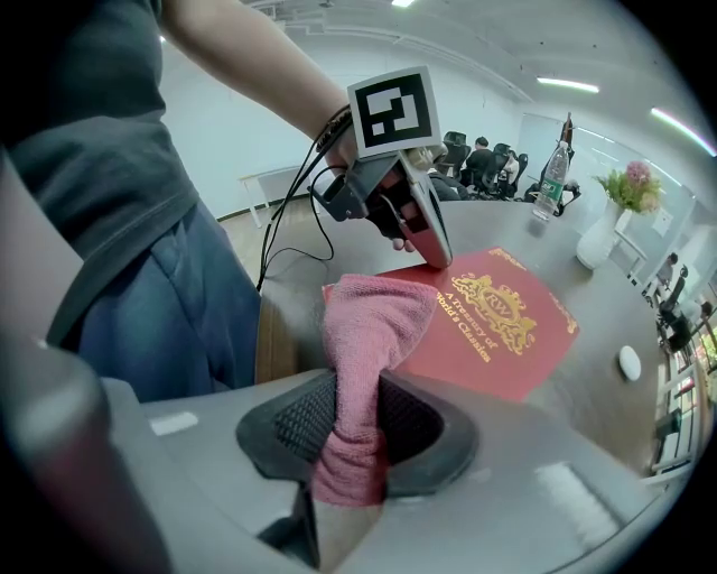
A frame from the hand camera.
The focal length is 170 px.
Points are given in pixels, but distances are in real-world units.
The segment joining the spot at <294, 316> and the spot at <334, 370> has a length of 13.1 cm.
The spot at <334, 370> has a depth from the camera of 10.2 cm.
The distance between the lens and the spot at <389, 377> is 9.3 cm.
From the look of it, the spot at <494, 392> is 9.4 cm from the camera.
